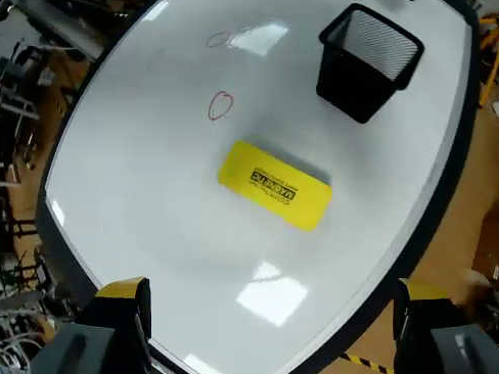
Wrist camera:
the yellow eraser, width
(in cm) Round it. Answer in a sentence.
The width across the yellow eraser works out to 5 cm.
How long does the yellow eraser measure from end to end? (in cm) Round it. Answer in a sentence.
The overall length of the yellow eraser works out to 11 cm.
